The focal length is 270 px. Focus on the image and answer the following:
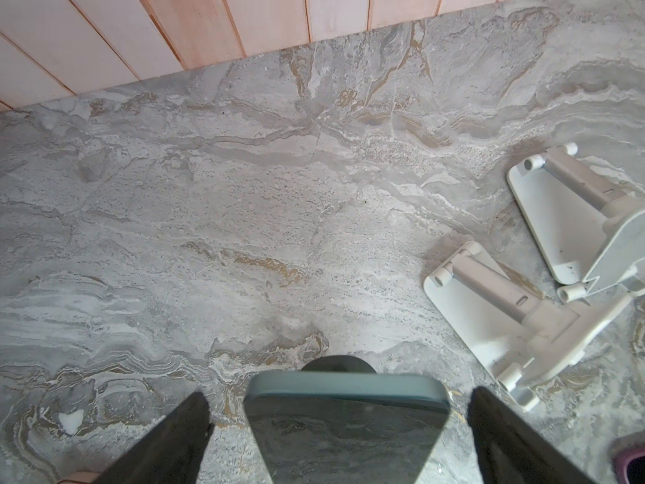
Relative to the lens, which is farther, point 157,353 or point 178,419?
point 157,353

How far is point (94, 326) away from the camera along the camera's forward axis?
0.846ft

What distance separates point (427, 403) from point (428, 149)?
0.24 metres

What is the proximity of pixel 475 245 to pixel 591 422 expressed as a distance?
16.6 cm

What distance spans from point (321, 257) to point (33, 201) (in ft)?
0.96

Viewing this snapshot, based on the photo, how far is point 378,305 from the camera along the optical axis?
24.0 cm

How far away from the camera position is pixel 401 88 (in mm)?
283

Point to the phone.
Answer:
(346,428)

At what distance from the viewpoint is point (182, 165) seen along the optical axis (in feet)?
0.93

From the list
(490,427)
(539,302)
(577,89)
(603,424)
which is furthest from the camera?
(577,89)

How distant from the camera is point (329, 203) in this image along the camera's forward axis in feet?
0.87

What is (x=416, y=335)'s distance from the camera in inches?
9.14

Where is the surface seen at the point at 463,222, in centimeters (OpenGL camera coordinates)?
(13.4, 1.6, -24.9)

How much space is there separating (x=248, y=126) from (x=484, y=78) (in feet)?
0.82

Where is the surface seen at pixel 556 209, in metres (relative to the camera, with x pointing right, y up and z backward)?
(0.207, 0.026, -0.229)

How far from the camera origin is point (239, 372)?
0.24 m

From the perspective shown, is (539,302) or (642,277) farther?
(642,277)

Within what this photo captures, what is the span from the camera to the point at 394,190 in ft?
0.86
